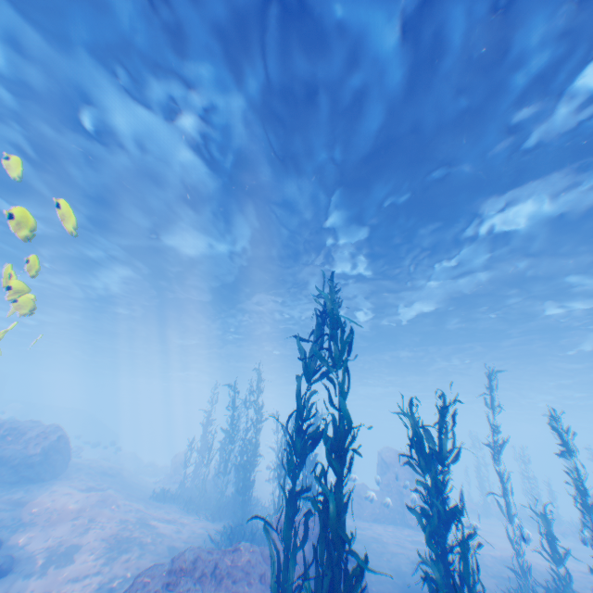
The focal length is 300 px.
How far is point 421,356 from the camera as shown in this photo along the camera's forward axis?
28266 millimetres

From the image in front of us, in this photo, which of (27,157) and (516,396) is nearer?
(27,157)

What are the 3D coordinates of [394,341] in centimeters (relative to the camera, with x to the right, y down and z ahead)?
(841, 386, 2550)

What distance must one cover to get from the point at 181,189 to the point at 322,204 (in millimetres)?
5963

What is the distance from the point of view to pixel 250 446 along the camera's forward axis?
1580 cm

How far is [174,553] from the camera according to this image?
10.8 metres

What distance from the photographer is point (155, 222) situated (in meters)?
14.5

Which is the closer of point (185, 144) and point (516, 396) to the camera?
point (185, 144)

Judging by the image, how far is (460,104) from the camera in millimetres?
8492

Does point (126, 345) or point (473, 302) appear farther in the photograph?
point (126, 345)

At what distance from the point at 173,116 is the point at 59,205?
6.58 metres

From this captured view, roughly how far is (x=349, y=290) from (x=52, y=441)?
19008 mm

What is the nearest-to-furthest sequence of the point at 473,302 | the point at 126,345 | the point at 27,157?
the point at 27,157
the point at 473,302
the point at 126,345

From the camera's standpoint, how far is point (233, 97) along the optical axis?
8.94 metres

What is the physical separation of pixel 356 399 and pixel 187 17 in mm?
53163

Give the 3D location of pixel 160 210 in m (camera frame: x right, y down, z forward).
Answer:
(-6.27, -3.96, 13.69)

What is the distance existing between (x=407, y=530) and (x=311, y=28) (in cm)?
2400

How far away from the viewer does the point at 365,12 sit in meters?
6.95

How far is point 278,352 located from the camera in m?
31.6

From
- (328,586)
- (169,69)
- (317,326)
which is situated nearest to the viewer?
(328,586)

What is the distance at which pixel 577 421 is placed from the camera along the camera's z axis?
164 ft

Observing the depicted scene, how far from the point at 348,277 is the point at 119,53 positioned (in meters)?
13.2

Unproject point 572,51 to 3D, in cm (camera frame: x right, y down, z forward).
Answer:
(671, -596, 721)
